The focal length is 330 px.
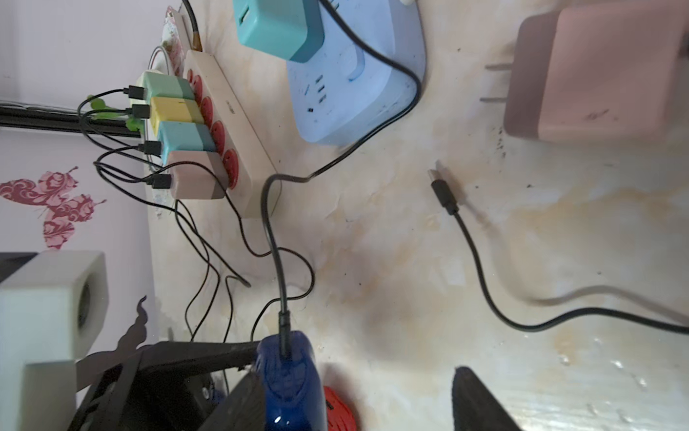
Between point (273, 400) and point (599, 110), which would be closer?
point (599, 110)

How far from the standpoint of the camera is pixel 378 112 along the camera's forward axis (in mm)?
188

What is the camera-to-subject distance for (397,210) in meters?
0.204

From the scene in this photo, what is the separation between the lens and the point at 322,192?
0.263 meters

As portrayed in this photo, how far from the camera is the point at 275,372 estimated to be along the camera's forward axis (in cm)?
15.4

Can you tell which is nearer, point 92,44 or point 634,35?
point 634,35

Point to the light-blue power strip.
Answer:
(357, 53)

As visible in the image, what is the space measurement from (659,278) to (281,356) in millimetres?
154

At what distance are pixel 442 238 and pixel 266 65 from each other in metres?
0.250

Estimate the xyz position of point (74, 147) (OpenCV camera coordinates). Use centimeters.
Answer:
(-64.3, -15.3, 80.7)

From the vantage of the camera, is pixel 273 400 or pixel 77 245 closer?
pixel 273 400

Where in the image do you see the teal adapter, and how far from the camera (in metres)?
[276,17], 0.181 metres

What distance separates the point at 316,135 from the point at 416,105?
6.7cm

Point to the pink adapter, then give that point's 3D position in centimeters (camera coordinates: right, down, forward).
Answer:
[601, 68], at (8.3, -4.4, 10.1)

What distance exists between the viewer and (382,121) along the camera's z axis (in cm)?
20.0

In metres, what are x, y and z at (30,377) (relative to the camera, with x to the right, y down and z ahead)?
(-0.108, 0.052, 0.120)

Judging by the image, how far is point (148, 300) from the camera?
0.813 m

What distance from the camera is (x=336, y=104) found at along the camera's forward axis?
197mm

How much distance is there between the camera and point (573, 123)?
0.352ft

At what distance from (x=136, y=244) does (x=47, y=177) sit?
0.737ft
